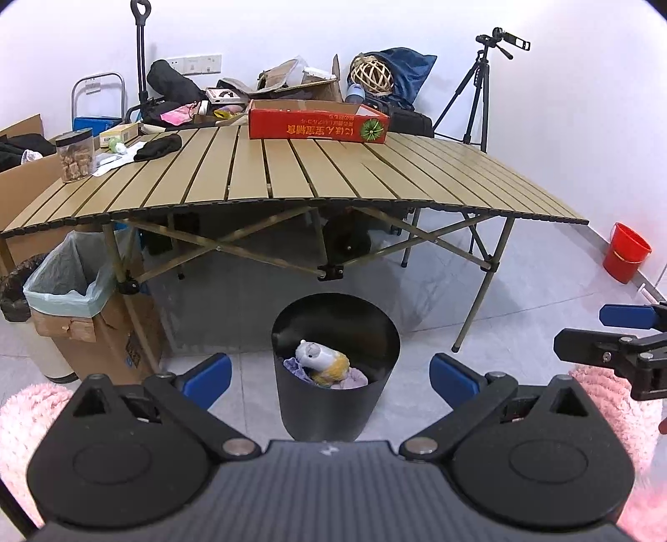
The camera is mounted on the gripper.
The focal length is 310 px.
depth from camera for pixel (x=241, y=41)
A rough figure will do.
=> roughly 104 cm
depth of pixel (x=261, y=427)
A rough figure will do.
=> roughly 64 cm
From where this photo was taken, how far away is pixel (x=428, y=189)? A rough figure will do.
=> roughly 49 cm
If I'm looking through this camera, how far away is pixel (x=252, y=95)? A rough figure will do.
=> roughly 88 cm
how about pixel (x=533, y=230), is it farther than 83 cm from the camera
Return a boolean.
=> true
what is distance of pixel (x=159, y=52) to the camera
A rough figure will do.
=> roughly 95 cm
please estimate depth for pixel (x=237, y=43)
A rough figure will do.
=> roughly 104 cm
